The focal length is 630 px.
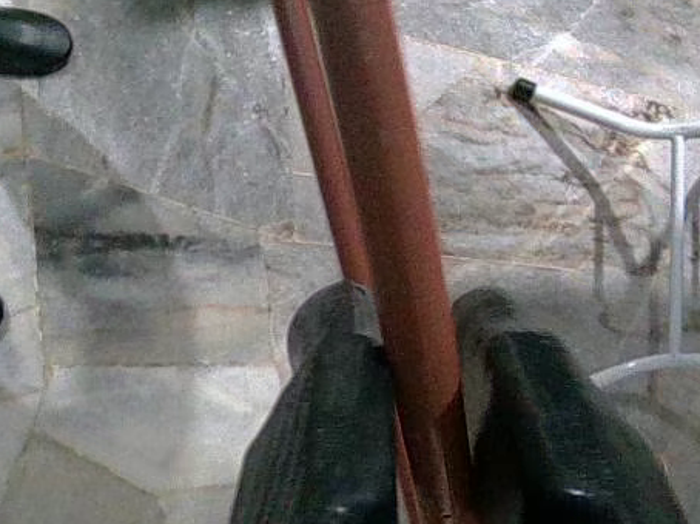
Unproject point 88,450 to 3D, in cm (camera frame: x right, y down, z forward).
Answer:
(-29.2, 21.1, 70.0)

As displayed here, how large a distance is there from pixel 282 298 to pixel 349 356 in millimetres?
713

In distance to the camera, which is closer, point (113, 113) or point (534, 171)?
point (113, 113)

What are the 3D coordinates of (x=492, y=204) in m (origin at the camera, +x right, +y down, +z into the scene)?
(0.206, -0.083, 0.912)

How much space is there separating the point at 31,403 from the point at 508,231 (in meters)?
0.65

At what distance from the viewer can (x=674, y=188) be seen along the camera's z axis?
87.2 centimetres

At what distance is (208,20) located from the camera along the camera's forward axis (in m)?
0.77

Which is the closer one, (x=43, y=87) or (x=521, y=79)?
(x=43, y=87)

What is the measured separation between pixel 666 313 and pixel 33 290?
3.074ft

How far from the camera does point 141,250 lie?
0.73m

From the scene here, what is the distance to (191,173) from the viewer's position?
752 millimetres

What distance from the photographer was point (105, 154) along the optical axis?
720mm

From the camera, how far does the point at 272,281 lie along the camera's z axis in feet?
2.56

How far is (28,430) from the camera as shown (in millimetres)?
680

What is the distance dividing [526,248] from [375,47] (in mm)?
905

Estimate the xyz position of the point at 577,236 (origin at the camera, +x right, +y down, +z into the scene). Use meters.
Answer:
(0.352, -0.039, 0.969)

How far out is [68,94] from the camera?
71.0 centimetres

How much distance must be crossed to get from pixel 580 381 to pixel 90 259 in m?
0.71

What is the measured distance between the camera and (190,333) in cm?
74.1

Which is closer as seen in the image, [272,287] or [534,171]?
[272,287]

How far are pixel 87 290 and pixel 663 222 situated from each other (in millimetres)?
887
